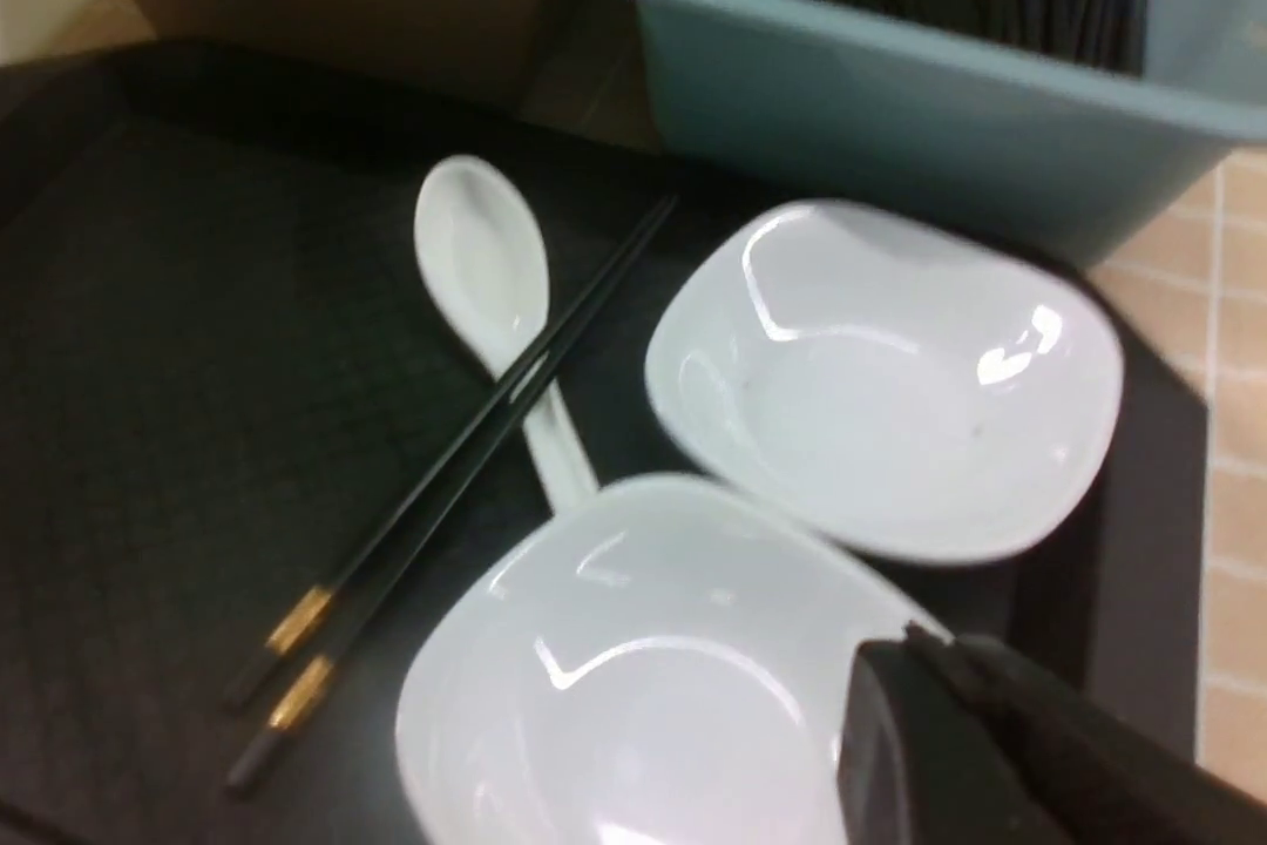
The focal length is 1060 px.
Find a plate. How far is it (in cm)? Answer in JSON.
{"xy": [883, 371], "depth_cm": 36.4}
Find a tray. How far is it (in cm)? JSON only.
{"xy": [122, 377], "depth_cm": 36.2}
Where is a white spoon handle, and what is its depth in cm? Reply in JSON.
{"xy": [560, 459], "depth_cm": 34.0}
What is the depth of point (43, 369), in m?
0.36
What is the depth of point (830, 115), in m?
0.37
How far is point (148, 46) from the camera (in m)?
0.45
